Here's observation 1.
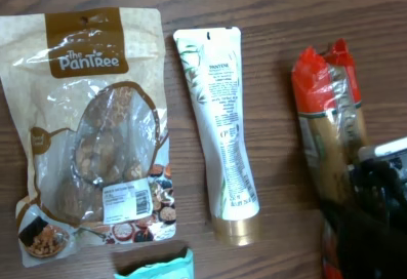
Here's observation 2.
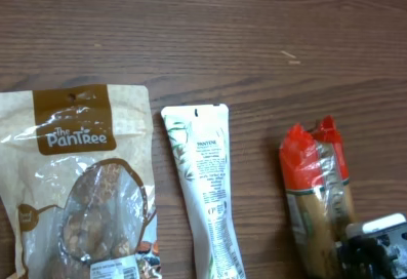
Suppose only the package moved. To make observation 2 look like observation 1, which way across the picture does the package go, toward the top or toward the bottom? toward the top
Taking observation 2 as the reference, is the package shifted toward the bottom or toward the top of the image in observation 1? toward the top
